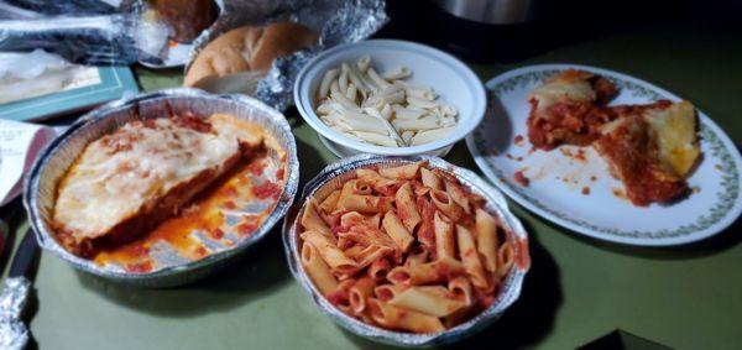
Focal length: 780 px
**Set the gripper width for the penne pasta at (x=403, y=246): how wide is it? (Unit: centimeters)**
about 18.8 centimeters

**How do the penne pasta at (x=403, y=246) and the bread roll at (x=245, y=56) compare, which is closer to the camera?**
the penne pasta

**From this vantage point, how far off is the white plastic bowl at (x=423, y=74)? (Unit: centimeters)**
about 81.6 centimeters

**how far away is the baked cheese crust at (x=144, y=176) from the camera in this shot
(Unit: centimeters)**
about 67.0 centimeters

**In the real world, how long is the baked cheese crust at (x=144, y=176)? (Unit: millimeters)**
about 189 millimeters

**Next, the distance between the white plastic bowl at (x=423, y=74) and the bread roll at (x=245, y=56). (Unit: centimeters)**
about 18.3 centimeters

